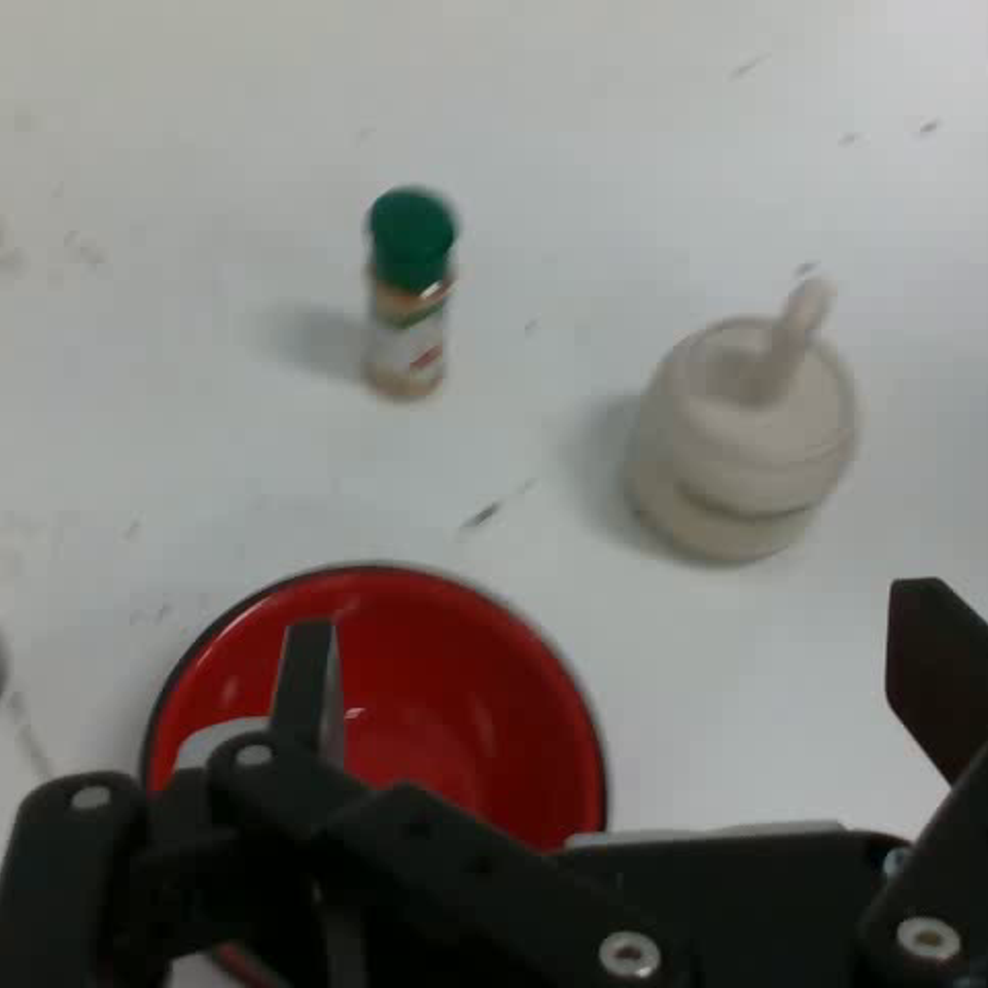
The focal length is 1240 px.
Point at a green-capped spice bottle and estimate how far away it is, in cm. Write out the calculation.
Pixel: (412, 225)
Edge pixels: (371, 292), (447, 294)
Size in the image = sqrt((447 - 371)**2 + (294 - 292)**2) = 76 px
True size ~ 3.1 cm
Depth = focal length * true size / size in the image = 1240 * 3.1 / 76 = 50.6 cm
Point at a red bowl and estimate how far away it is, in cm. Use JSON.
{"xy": [466, 709], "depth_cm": 46.2}
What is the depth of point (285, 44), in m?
0.676
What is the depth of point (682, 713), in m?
0.493
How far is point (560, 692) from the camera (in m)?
0.429
